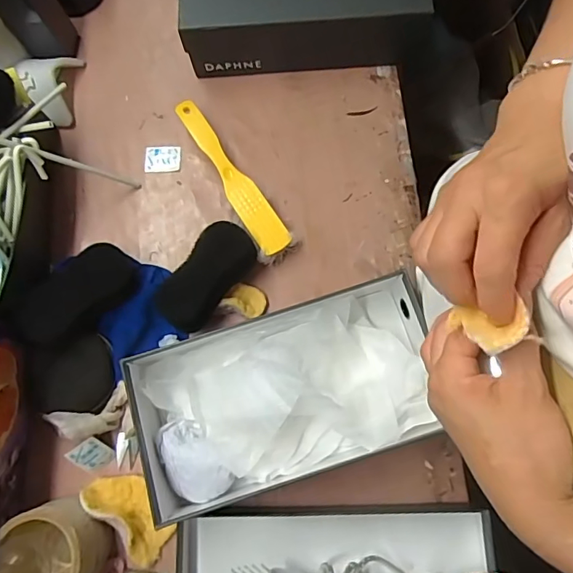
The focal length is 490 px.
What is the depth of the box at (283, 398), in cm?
49.6
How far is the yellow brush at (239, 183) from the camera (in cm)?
58.9
